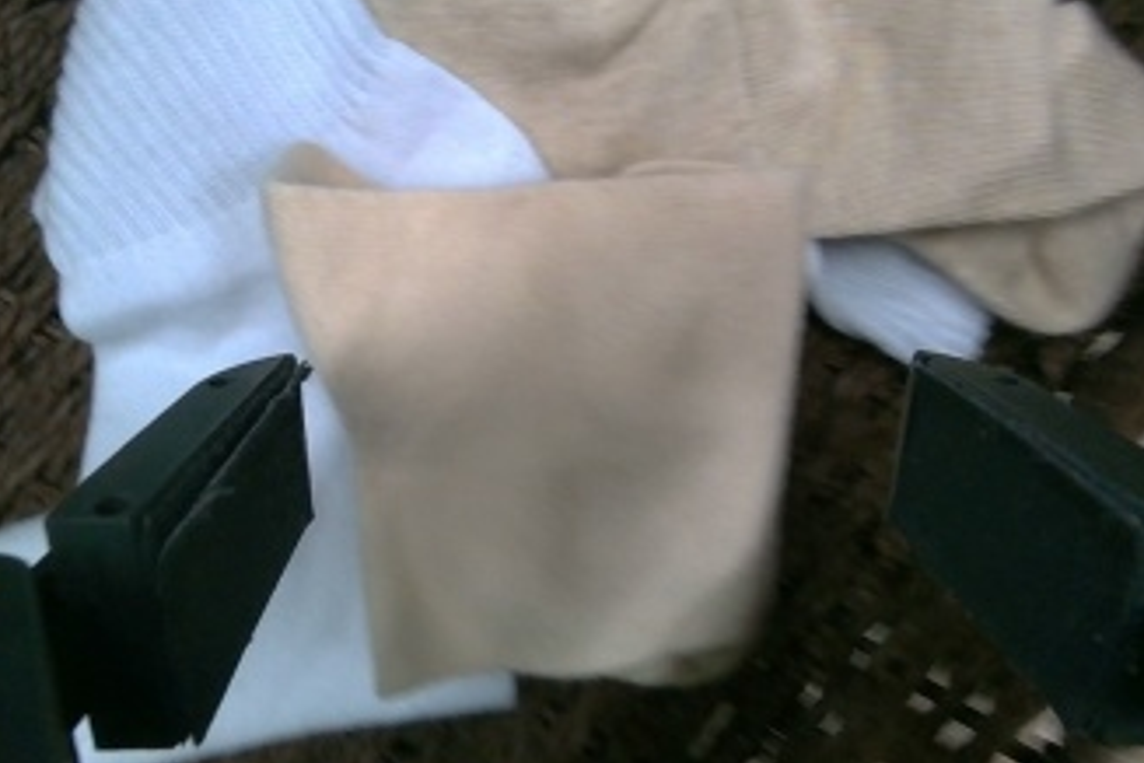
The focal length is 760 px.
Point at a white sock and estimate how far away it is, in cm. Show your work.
Location: (879, 295)
Opposite edges: (875, 339), (915, 258)
Size in pixels = sqrt((915 - 875)**2 + (339 - 258)**2) = 90 px
Real size ~ 1.8 cm
Distance = focal length * real size / size in pixels = 760 * 1.8 / 90 = 15.2 cm
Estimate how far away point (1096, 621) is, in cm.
6.5
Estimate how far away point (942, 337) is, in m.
0.153
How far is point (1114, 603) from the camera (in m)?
0.063
